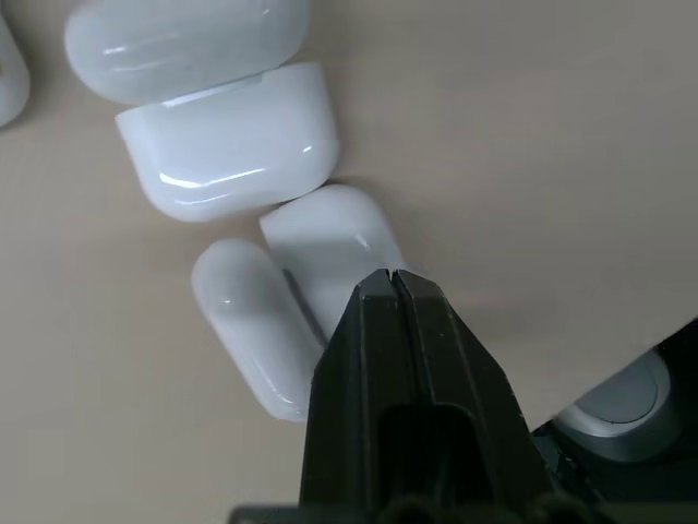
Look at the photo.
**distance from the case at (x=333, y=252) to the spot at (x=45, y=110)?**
7.9cm

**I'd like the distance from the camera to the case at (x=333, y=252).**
10.8cm

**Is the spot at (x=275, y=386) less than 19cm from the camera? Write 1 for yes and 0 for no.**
1

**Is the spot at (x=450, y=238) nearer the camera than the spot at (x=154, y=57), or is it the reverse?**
The spot at (x=154, y=57)

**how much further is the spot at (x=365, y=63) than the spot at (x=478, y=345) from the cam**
4.4cm

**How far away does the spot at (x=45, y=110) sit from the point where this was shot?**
10.4cm

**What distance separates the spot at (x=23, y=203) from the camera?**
10.9cm

